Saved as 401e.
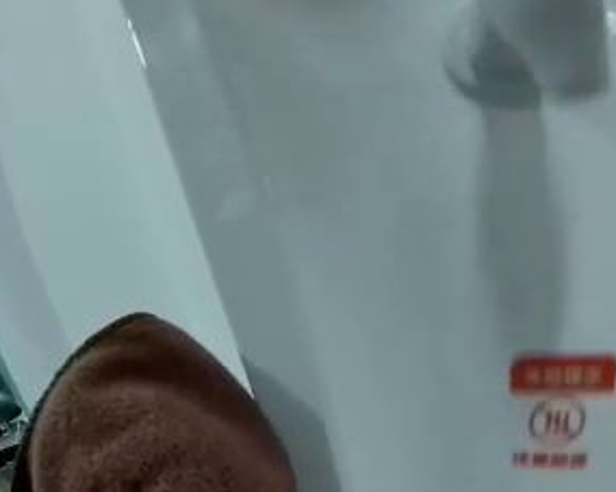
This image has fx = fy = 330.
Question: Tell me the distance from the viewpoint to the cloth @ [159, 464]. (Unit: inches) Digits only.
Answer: 2.6

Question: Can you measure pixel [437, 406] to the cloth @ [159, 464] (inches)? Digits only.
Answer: 3.5

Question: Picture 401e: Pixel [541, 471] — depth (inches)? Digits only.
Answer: 3.2

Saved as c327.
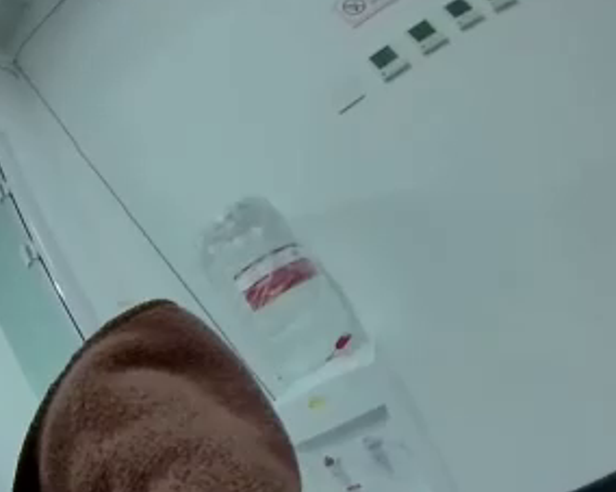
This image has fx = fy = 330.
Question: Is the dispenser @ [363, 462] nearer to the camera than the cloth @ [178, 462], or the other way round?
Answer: cloth

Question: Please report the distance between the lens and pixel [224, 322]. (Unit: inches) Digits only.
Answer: 40.3

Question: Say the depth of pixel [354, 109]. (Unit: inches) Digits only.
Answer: 37.0

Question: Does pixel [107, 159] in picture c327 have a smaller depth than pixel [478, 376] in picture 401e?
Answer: No

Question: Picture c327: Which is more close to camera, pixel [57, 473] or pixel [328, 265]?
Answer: pixel [57, 473]

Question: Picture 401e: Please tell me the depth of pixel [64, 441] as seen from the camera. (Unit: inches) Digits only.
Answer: 2.6

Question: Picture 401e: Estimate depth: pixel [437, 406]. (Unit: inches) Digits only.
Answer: 3.8

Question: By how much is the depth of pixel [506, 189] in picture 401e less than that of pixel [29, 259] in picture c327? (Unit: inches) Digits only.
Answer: 34.9

